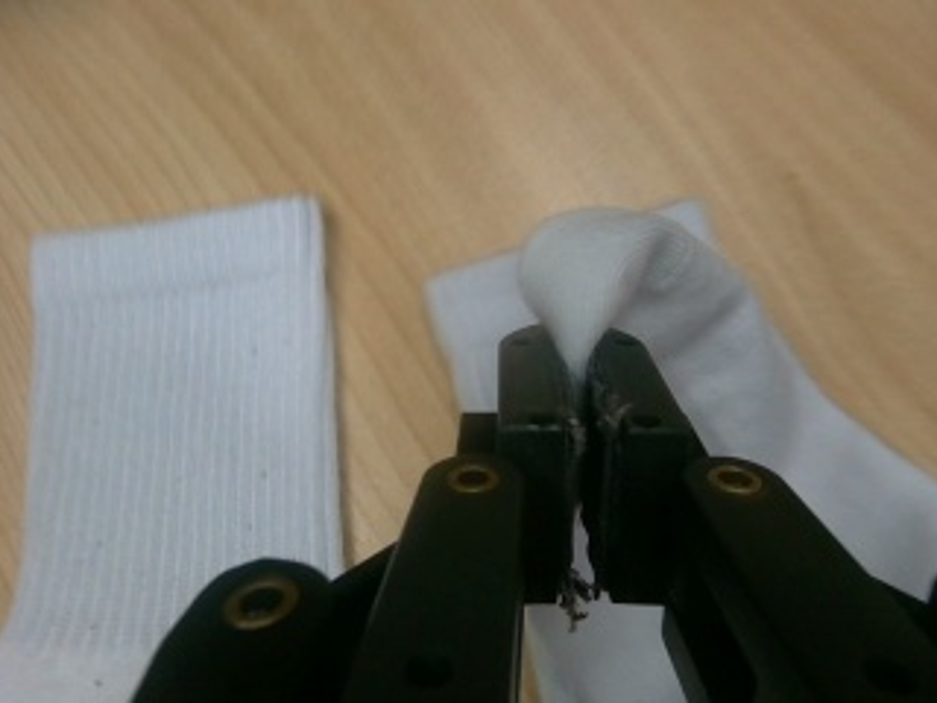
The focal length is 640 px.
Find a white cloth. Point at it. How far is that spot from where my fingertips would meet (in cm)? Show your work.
Where the fingertips would meet: pixel (553, 388), depth ≈ 11.2 cm
White cloth: pixel (185, 478), depth ≈ 14.4 cm
Ahead = object depth − fingertip depth = 14.4 − 11.2 = 3.2 cm
Right of the fingertips ≈ -8.1 cm
Down from the fingertips ≈ 2.3 cm
Straight-line distance = √(ahead² + right² + down²) = √(3.2² + (-8.1)² + 2.3²) = 9.0 cm
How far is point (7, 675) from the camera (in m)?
0.133
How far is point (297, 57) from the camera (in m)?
0.182
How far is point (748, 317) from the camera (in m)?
0.139
